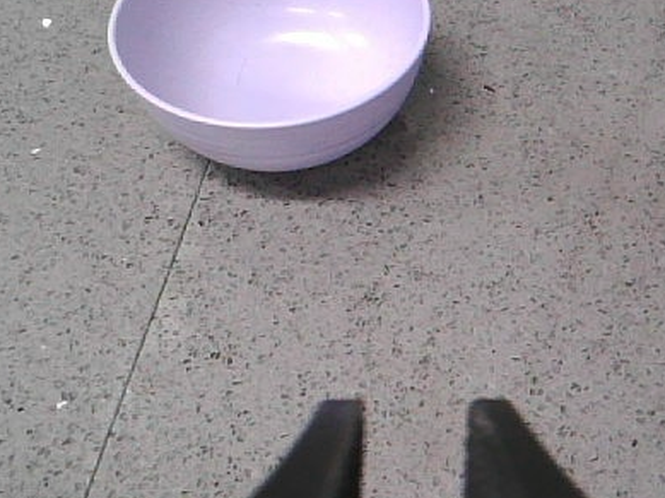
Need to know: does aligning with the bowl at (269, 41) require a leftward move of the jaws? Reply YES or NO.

YES

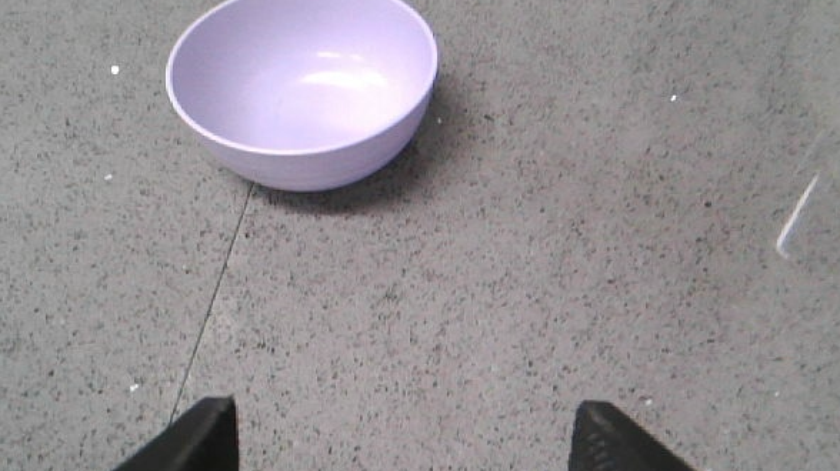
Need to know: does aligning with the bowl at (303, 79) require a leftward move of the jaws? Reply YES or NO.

YES

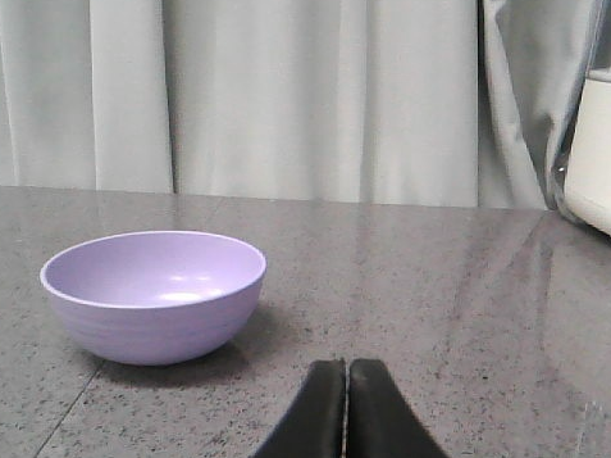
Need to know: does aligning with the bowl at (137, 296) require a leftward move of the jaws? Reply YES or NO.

YES

